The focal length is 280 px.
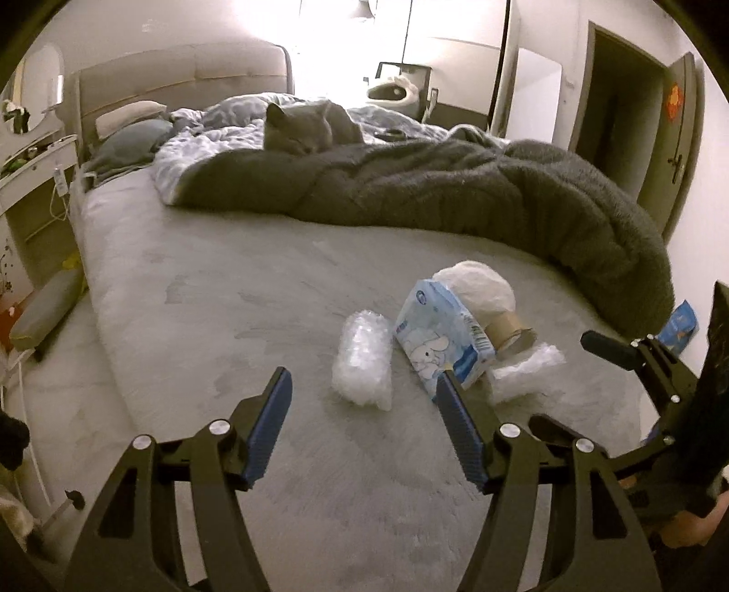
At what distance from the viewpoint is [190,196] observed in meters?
0.35

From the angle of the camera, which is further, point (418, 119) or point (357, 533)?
point (418, 119)

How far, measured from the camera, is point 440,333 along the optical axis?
0.18 metres

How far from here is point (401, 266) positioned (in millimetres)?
296

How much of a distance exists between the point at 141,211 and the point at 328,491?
54.0cm

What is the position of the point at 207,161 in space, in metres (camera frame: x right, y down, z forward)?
(-0.223, -0.200, 0.320)

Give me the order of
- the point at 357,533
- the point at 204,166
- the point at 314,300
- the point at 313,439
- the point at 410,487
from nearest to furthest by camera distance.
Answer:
the point at 357,533, the point at 410,487, the point at 313,439, the point at 314,300, the point at 204,166

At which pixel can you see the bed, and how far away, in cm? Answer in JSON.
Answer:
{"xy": [205, 296], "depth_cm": 23.8}

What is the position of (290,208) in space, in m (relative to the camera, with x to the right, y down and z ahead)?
(-0.097, -0.125, 0.356)

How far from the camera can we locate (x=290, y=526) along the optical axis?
11.4cm

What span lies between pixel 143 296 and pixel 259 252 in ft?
0.47

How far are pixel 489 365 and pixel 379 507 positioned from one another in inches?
4.41

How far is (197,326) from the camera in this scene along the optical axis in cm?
21.1

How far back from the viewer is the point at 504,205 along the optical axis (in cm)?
32.7

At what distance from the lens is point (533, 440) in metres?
0.06

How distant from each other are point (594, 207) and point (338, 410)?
0.38 metres

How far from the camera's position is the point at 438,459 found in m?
0.15

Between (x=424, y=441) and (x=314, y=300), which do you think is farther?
(x=314, y=300)
